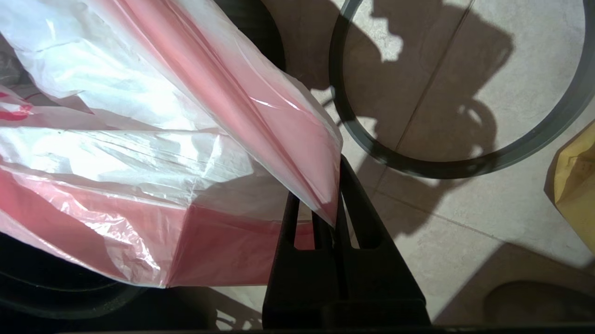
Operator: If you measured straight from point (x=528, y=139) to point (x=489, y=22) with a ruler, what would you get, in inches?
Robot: 5.2
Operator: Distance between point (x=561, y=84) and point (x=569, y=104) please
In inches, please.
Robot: 0.9
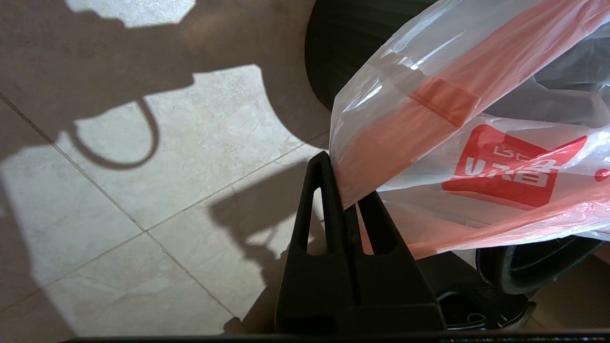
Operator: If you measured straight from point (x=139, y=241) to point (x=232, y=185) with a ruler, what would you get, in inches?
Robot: 5.2
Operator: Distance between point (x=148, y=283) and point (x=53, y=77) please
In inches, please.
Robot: 10.9
